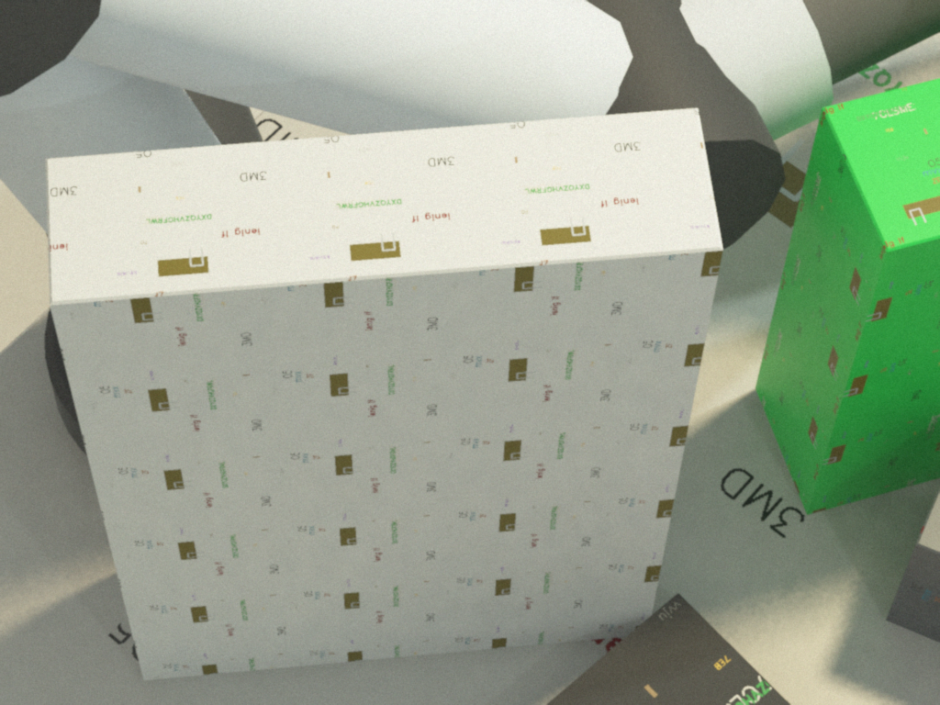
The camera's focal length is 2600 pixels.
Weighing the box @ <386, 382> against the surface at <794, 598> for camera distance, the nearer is the box @ <386, 382>.
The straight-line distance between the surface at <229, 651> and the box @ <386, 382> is 213 millimeters.
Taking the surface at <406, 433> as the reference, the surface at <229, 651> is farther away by 142 millimeters.
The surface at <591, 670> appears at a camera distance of 981 millimeters.
